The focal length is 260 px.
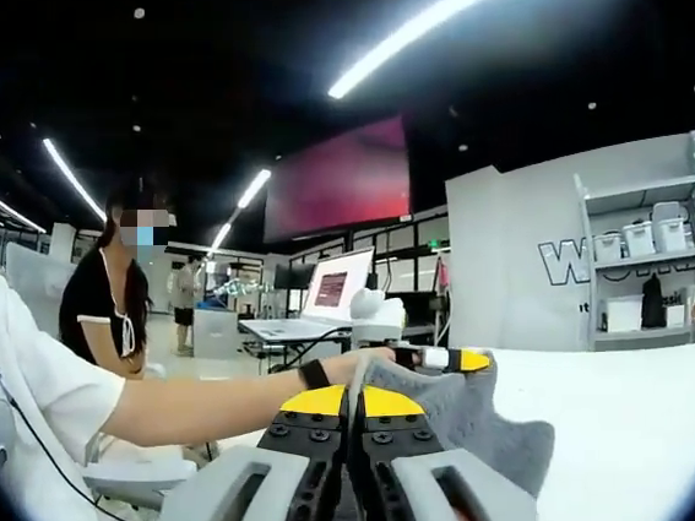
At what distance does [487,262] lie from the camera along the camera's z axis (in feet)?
8.308

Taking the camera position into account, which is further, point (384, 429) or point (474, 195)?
point (474, 195)

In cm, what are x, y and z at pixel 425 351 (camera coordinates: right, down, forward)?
(9.4, 10.8, 28.6)

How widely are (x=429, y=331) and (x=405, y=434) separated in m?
2.880

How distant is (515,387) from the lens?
476 mm

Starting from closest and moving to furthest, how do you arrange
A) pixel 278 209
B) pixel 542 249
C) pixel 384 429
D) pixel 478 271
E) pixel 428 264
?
pixel 384 429 → pixel 278 209 → pixel 542 249 → pixel 478 271 → pixel 428 264

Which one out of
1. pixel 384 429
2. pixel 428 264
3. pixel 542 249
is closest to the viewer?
pixel 384 429

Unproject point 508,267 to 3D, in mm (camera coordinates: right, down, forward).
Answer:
(1702, 67, 2366)

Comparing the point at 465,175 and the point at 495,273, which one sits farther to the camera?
the point at 465,175

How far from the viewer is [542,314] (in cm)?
199.7

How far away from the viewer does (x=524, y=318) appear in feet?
6.995

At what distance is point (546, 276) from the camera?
81.30 inches

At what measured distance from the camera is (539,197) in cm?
219.5

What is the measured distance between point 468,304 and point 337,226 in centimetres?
233.3

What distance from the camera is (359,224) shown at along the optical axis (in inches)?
28.95

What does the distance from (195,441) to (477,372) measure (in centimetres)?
34.5

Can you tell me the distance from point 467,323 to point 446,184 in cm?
177.8

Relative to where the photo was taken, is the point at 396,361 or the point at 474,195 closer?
the point at 396,361

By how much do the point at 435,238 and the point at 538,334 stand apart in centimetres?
216.4

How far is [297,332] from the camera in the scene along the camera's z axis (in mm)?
644

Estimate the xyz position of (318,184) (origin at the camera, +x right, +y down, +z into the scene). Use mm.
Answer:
(-99, -260, 855)

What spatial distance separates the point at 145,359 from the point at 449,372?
34.36 inches

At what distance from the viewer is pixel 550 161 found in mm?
2094
